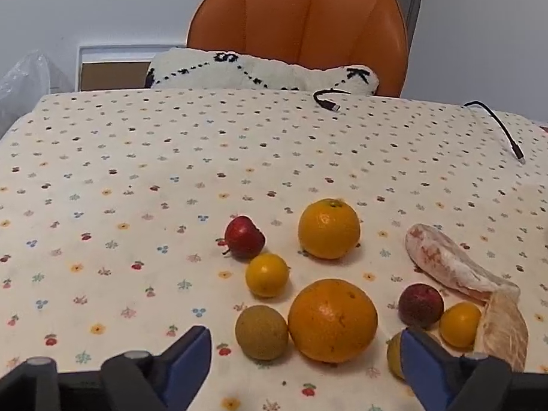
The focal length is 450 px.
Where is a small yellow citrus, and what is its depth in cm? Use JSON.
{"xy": [267, 275], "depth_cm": 23.8}
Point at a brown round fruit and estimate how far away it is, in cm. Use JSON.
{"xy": [261, 334], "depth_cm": 20.3}
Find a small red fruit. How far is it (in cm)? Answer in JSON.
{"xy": [245, 236], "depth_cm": 26.3}
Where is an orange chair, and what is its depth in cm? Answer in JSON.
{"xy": [299, 21], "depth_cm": 93.3}
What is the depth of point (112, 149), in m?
0.36
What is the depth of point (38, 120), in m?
0.39
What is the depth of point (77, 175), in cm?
31.9
